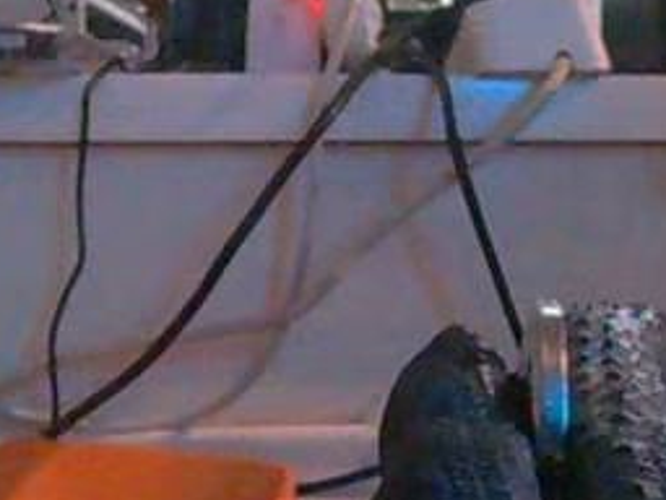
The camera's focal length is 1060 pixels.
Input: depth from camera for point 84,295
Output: approximately 591 mm
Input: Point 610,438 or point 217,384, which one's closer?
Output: point 610,438
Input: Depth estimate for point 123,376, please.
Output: approximately 536 mm
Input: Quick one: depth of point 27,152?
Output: approximately 590 mm
